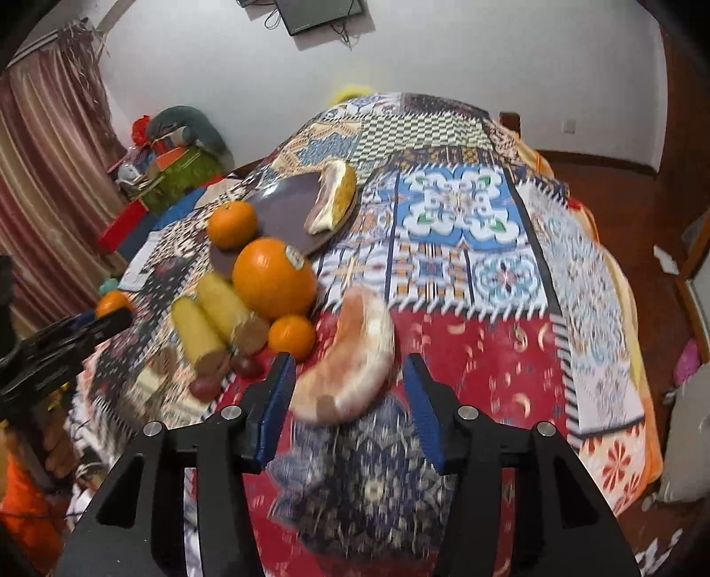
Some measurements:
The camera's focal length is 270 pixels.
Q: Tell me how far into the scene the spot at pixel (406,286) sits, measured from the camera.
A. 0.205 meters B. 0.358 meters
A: A
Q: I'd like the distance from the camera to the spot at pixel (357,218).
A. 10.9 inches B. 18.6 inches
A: A
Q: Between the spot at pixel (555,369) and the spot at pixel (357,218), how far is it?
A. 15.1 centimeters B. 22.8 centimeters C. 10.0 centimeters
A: B
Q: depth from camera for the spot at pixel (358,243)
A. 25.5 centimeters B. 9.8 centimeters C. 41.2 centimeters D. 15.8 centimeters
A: A
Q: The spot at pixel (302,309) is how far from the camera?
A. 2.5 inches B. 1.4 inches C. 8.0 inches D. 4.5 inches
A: C
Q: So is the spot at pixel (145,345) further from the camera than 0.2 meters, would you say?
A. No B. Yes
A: B
